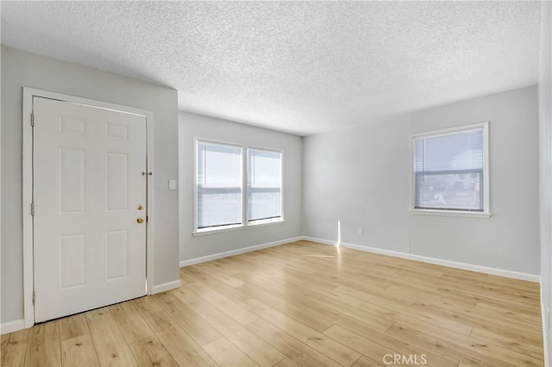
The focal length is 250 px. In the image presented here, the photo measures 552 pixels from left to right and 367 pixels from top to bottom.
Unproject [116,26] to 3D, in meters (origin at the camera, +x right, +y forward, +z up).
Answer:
(-1.29, 2.02, 1.28)

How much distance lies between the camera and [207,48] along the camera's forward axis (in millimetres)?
2354

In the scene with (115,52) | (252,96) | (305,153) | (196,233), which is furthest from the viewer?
(305,153)

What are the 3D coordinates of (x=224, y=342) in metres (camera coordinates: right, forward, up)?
(-0.43, 2.09, -1.33)

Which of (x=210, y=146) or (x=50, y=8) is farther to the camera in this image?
(x=210, y=146)

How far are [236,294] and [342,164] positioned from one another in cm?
357

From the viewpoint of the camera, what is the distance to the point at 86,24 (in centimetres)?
200

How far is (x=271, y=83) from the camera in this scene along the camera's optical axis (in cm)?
312

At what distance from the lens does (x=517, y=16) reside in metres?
1.94

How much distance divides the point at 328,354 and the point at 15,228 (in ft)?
9.70

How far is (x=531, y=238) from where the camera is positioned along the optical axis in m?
3.32

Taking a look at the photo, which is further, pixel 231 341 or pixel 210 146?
pixel 210 146

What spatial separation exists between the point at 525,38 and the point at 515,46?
0.15 metres

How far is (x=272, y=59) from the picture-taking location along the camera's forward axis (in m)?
2.56

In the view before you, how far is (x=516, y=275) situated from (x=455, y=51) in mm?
3133

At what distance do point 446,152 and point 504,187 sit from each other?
35.1 inches

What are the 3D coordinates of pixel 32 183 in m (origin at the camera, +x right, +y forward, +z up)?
(-2.31, 2.36, 0.00)

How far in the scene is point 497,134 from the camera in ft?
11.7

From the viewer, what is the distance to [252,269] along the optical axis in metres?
3.98

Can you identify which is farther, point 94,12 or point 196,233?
point 196,233

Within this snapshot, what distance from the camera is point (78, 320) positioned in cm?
245

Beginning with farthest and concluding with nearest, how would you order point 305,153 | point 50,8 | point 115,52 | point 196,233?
point 305,153 → point 196,233 → point 115,52 → point 50,8

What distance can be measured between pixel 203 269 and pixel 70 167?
2.32 meters
